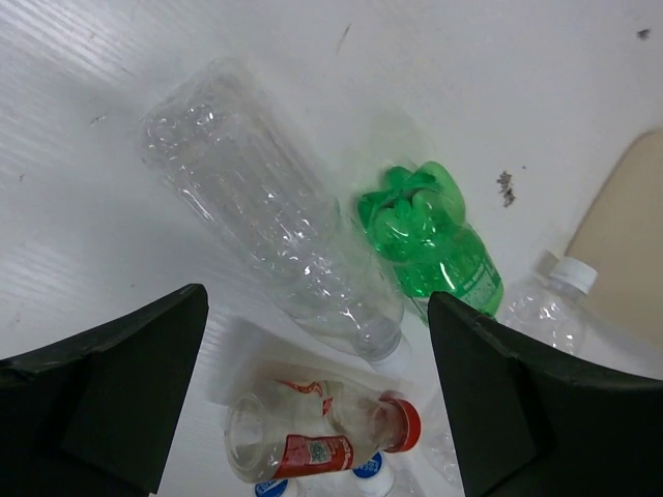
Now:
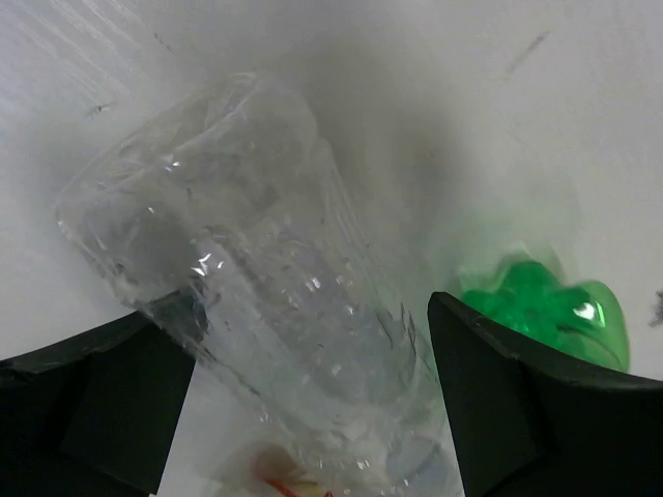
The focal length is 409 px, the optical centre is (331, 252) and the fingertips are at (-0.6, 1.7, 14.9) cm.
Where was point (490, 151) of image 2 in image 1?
[342, 102]
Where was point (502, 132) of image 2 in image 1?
[345, 88]
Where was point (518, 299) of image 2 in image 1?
[391, 186]
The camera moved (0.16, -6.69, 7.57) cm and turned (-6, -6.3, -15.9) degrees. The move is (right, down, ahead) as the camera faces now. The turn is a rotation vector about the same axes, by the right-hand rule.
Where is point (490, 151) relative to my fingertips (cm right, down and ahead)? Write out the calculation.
In image 1: (342, 102)
Lens distortion: small
Without the rotation = (342, 102) rotated by (6, 6.3, 15.9) degrees = (438, 65)
Shift in y = 65 - 151 = -86 px
Pixels from centre = 65 - 252 = -187 px
Depth = (focal length · move down - pixels from centre · move ahead) / shift = (409 · (-6.69) - (-187) · 7.57) / (-86) = (-2736.21 - (-1415.59)) / (-86) = -1320.62 / (-86) = 15.4 cm
Right of the camera = (x - centre x) · depth / focal length = (490 - 331) · 15.4 / 409 = 6.0 cm
Down from the camera = (y - centre y) · depth / focal length = (151 - 252) · 15.4 / 409 = -3.8 cm
Offset = (right, down, depth) - fingertips = (6.0, -3.8, 15.4) - (-0.6, 1.7, 14.9) = (6.6, -5.5, 0.5) cm
Would the fingertips close on that exact spot? no
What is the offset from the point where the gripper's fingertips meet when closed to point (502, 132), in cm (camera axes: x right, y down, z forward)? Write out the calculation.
In image 1: (345, 88)
Lens distortion: small
Without the rotation = (345, 88) rotated by (6, 6.3, 15.9) degrees = (445, 51)
Shift in y = 51 - 132 = -81 px
Pixels from centre = 51 - 252 = -201 px
Depth = (focal length · move down - pixels from centre · move ahead) / shift = (409 · (-6.69) - (-201) · 7.57) / (-81) = (-2736.21 - (-1521.57)) / (-81) = -1214.64 / (-81) = 15.0 cm
Right of the camera = (x - centre x) · depth / focal length = (502 - 331) · 15.0 / 409 = 6.3 cm
Down from the camera = (y - centre y) · depth / focal length = (132 - 252) · 15.0 / 409 = -4.4 cm
Offset = (right, down, depth) - fingertips = (6.3, -4.4, 15.0) - (-0.6, 1.7, 14.9) = (6.9, -6.1, 0.1) cm
Would the fingertips close on that exact spot? no
